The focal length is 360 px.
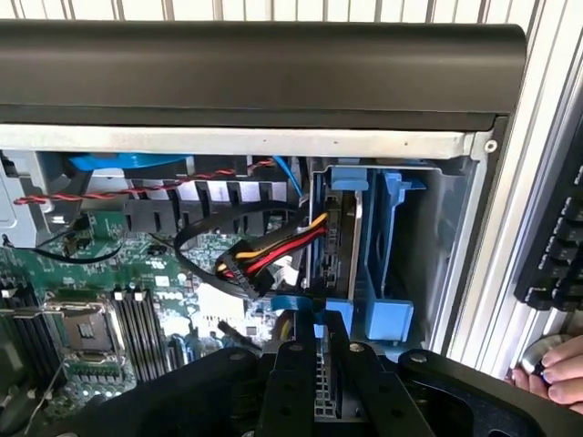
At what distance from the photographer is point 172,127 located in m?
0.144

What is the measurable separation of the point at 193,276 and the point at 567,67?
36.8 cm

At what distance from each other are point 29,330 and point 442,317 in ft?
1.394

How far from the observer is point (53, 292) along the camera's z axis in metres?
0.370

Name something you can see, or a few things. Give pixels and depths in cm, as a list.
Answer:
- keyboard (560,247): 31.0 cm
- disk (333,246): 17.1 cm

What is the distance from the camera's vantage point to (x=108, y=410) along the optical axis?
0.256 feet

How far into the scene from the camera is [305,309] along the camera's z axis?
148mm

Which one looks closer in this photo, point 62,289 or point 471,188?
point 471,188

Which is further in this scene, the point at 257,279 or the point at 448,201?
the point at 448,201

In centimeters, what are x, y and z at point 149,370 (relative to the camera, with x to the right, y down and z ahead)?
(-16.4, 17.2, 41.2)

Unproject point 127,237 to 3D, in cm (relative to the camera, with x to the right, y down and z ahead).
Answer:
(-15.5, 1.4, 33.9)

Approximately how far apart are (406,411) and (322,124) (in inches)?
4.01

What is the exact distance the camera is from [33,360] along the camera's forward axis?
409 mm

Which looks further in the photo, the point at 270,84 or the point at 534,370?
the point at 534,370

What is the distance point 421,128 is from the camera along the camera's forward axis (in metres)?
0.139

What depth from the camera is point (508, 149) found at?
0.310 m

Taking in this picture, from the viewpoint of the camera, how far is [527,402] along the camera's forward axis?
8.2cm

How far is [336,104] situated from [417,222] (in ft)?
0.390
